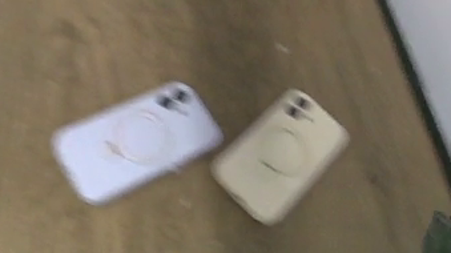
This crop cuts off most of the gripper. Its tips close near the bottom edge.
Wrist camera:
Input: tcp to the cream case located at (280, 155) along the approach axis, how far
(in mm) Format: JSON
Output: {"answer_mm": 365}
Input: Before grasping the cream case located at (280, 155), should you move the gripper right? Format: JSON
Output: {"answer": true}
